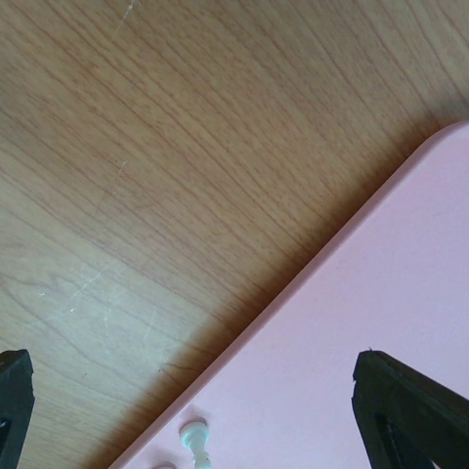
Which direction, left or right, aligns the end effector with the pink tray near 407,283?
right
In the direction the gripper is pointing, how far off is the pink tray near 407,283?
10.0 cm
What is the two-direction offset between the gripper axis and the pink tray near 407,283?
right 11.3 cm; down 3.5 cm
